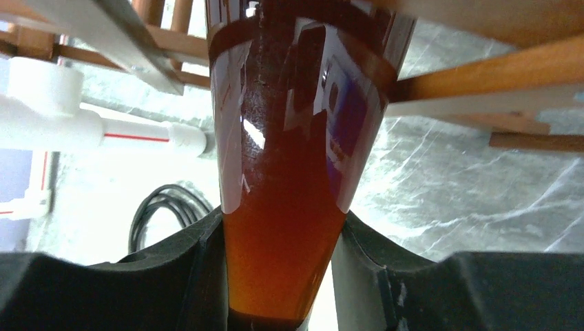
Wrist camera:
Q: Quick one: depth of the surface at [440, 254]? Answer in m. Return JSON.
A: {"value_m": 0.207}
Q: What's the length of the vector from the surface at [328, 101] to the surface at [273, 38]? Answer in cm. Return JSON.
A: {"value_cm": 2.1}
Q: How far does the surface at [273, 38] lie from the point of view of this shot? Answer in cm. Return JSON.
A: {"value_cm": 7.4}
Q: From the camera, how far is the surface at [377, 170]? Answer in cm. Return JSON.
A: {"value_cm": 23.2}
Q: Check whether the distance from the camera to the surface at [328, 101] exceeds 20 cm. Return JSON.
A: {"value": false}
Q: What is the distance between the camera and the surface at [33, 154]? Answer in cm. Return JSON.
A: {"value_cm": 53.2}
